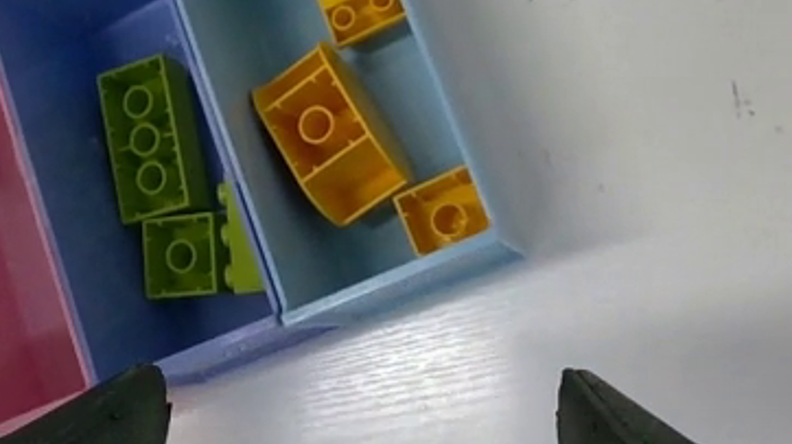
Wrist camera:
Q: Is the green lego near (149, 127) neither right of the centre nor in the exact middle of the photo?
A: Yes.
Q: To give the orange lego near (316, 110) more sideways clearance from the green lego near (149, 127), which way should the orange lego near (316, 110) be slid in the image, left or right?
A: Right.
